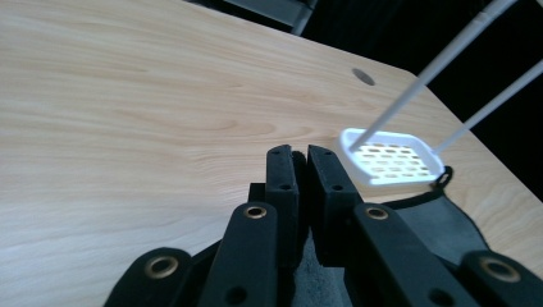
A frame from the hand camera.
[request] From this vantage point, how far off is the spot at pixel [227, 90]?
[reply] 29.2 centimetres
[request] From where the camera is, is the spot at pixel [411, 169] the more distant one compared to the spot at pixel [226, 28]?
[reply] No
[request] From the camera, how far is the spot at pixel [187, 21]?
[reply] 35.2 centimetres
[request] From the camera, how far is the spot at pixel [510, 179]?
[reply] 49.3 centimetres
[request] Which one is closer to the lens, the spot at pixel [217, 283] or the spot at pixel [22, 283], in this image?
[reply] The spot at pixel [217, 283]
